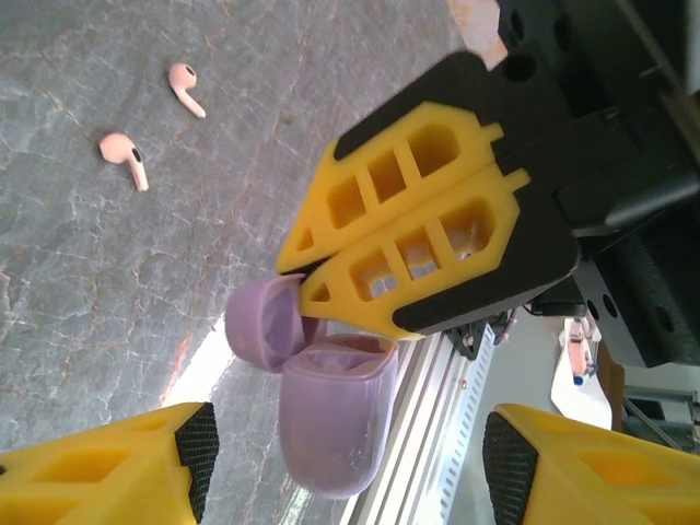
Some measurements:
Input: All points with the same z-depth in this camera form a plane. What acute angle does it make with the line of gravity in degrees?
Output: 42 degrees
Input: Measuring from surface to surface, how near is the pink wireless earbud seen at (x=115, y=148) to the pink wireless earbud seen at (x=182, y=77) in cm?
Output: 5 cm
